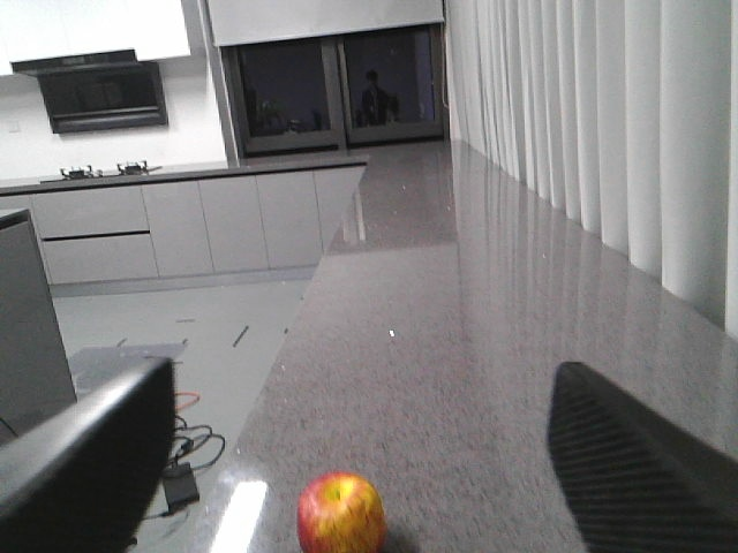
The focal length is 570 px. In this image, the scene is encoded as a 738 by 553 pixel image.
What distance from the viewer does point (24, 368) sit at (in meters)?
2.069

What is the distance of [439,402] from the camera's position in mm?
698

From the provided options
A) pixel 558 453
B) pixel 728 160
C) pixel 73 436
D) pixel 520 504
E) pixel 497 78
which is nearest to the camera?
pixel 73 436

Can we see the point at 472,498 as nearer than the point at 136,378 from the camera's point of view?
No

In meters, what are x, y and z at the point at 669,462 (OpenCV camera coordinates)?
(0.044, 0.030, 0.084)

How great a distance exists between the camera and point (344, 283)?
118.1cm

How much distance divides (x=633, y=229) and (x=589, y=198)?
245mm

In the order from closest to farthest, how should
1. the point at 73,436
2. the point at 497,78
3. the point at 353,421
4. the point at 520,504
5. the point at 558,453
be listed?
the point at 73,436 < the point at 558,453 < the point at 520,504 < the point at 353,421 < the point at 497,78

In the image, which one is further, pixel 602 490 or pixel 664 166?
pixel 664 166

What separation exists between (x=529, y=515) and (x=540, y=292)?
57.2 centimetres

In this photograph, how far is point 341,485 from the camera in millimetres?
470

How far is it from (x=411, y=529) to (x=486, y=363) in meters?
0.322

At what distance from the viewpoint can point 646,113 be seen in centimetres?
97.6

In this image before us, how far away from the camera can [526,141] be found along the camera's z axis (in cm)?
196.7

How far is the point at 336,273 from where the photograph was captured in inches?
49.48

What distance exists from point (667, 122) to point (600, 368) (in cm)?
41.5

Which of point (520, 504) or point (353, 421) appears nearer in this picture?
point (520, 504)

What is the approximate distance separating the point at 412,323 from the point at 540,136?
1038 mm

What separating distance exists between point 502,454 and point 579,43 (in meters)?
0.993

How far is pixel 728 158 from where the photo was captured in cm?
82.8

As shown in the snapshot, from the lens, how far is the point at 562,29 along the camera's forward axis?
4.547 ft

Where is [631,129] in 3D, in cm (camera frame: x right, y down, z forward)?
(47.1, -23.3, 102.1)

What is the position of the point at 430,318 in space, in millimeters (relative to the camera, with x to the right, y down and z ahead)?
(107, 101, 961)
